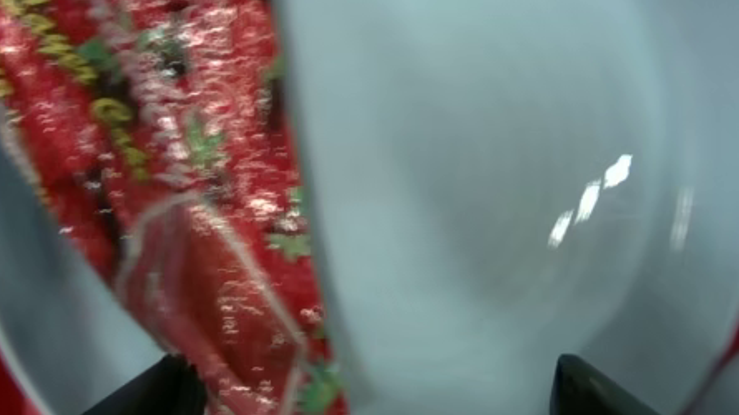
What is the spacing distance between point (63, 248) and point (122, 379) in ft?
0.107

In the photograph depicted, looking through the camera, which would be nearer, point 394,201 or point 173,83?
point 173,83

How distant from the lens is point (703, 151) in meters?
0.141

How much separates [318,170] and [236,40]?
0.036m

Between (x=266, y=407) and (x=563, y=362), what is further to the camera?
(x=266, y=407)

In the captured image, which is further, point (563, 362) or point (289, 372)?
point (289, 372)

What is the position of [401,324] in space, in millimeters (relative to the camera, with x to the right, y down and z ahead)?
(8, 31, 142)

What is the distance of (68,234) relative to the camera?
0.099 meters

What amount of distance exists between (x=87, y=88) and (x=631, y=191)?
0.443ft

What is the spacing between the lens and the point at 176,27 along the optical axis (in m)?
0.104

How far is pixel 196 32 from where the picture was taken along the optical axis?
0.107 meters

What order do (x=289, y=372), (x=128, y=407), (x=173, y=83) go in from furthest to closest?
(x=289, y=372), (x=173, y=83), (x=128, y=407)

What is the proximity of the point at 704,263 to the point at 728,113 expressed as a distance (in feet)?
0.132

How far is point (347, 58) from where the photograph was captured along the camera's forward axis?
129 mm

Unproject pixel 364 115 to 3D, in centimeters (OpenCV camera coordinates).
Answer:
(-0.1, -2.3, 13.2)

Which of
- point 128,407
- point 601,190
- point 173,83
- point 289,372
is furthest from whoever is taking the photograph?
point 601,190

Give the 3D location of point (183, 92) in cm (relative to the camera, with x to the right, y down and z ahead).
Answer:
(-3.7, -2.3, 10.7)

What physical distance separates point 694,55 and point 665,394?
9.1cm

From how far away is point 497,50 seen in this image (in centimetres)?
13.7

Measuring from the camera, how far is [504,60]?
137 mm

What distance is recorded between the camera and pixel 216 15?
10.8cm

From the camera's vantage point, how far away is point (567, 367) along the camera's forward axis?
89mm

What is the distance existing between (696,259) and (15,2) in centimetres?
16.5
